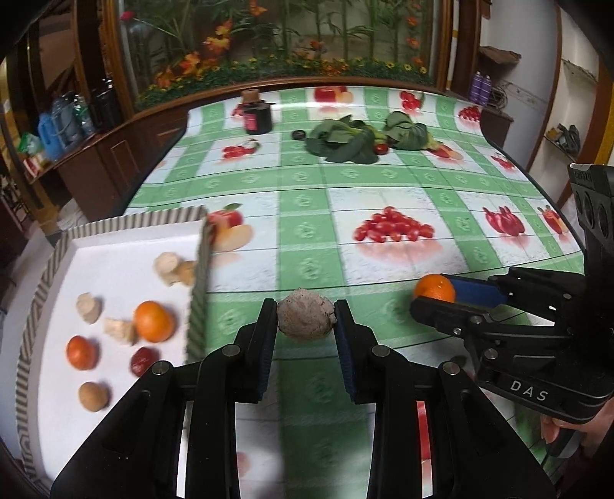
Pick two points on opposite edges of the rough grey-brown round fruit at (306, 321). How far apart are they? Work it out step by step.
True size ≈ 2.6 cm
Opposite edges: (304, 289), (308, 340)
Size in the image = √((308 − 304)² + (340 − 289)²) = 51 px
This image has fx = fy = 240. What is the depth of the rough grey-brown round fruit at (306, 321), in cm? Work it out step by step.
Depth = focal length × true size / size in the image = 240 × 2.6 / 51 = 12.2 cm
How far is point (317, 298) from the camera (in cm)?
11.8
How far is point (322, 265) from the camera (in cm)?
21.5
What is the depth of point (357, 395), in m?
0.067
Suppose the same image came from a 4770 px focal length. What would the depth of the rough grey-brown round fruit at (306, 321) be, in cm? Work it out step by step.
Depth = focal length × true size / size in the image = 4770 × 2.6 / 51 = 243.2 cm
